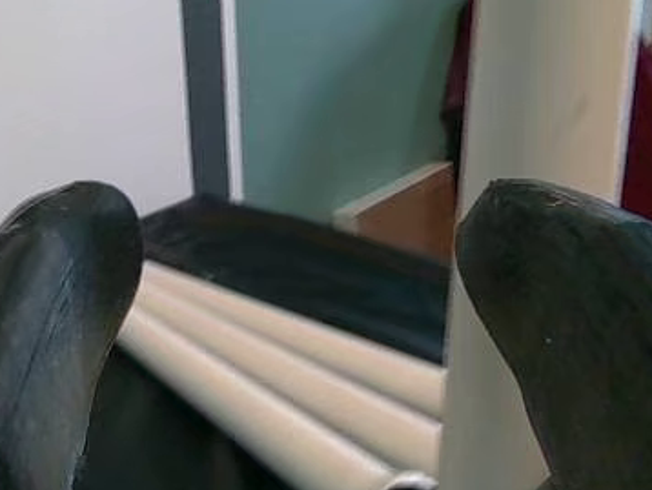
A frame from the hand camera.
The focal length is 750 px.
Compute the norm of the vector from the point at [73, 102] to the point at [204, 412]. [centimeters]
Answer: 44.5
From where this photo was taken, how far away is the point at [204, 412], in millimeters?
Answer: 450
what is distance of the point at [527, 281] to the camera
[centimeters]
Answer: 9.0
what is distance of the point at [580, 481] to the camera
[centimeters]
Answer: 8.0
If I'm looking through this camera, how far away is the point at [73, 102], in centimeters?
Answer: 75.9
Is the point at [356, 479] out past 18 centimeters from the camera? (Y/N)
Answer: Y
